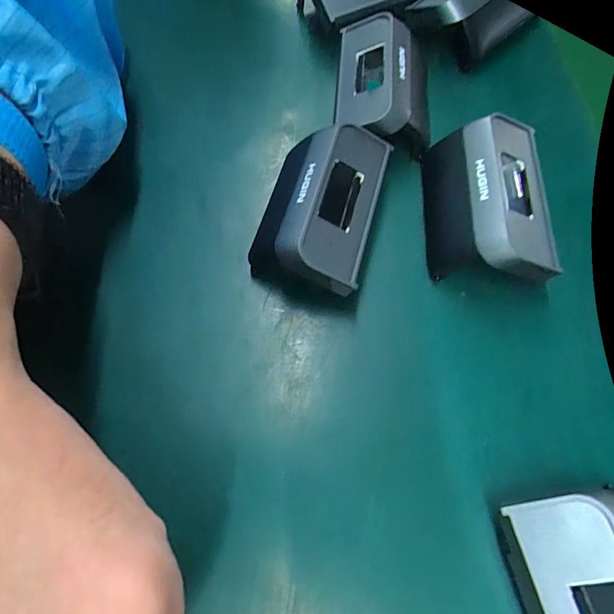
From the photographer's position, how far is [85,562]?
0.074 metres

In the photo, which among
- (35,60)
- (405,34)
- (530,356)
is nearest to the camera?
(35,60)

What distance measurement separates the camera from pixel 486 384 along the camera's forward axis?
16.7 cm

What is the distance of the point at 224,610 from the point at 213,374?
80 millimetres

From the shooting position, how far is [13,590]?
0.220 feet

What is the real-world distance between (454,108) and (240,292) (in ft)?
0.492

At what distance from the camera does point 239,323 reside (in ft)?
0.575

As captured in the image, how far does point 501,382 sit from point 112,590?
0.148 metres

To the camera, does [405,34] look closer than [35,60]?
No

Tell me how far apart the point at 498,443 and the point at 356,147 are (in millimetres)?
134

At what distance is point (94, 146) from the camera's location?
172 millimetres

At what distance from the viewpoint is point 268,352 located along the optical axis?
6.69 inches

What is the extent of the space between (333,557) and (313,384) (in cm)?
6.1

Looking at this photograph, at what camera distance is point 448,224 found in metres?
0.180

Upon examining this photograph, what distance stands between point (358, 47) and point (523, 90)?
0.296ft

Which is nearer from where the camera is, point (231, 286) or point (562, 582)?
point (562, 582)

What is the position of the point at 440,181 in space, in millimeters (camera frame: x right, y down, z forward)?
(62, -58, 193)

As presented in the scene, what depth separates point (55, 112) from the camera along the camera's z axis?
0.493ft

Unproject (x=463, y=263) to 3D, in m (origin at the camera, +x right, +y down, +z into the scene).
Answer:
(0.067, -0.019, 0.178)

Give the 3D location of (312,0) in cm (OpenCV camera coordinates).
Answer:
(0.3, -18.2, 24.6)

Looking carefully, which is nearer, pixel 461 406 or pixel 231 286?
pixel 461 406

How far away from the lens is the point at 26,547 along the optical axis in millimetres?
71

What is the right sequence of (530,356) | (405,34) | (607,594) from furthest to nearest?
(405,34) → (530,356) → (607,594)
